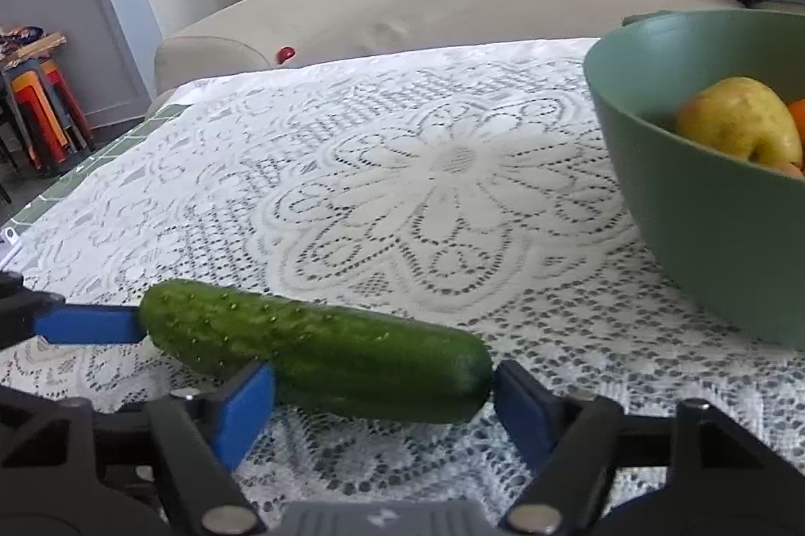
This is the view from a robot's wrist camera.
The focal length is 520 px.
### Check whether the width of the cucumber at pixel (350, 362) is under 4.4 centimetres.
Yes

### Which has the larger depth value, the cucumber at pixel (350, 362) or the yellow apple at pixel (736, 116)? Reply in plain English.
Between the cucumber at pixel (350, 362) and the yellow apple at pixel (736, 116), the one lying at greater depth is the yellow apple.

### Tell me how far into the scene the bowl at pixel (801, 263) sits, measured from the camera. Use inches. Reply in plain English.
From the viewpoint of this photo, the bowl at pixel (801, 263) is 4.0 inches away.

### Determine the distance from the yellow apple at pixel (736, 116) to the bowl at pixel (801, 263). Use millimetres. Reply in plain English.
As the crow flies, the yellow apple at pixel (736, 116) to the bowl at pixel (801, 263) is 97 millimetres.

